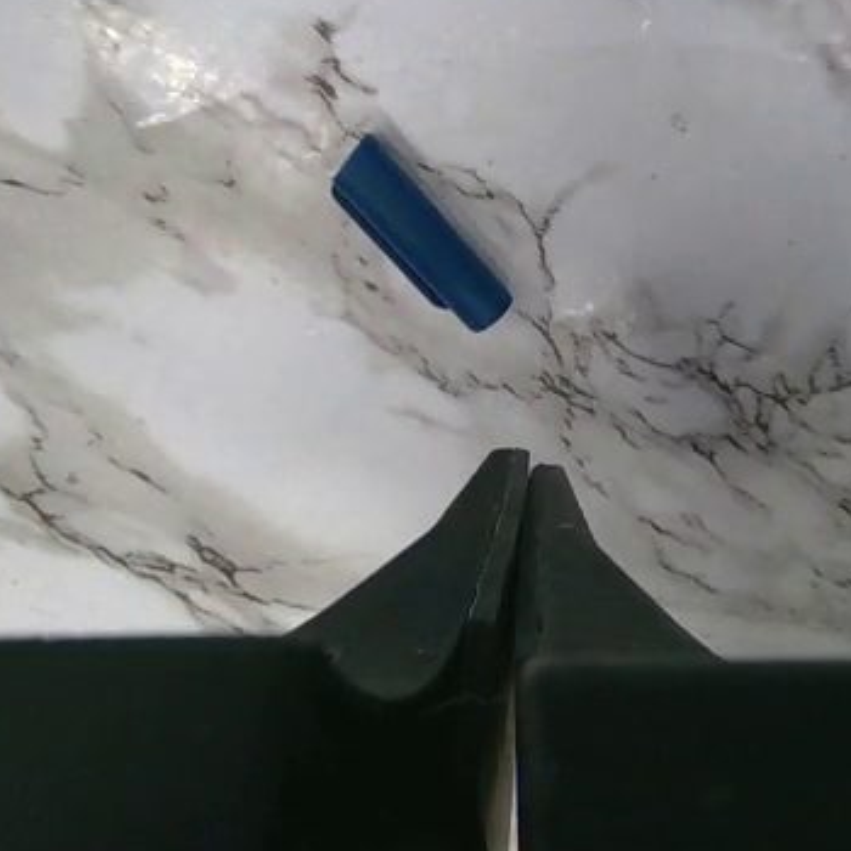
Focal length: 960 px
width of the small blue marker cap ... 1.3 cm
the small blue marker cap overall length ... 4.1 cm
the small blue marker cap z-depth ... 17.5 cm
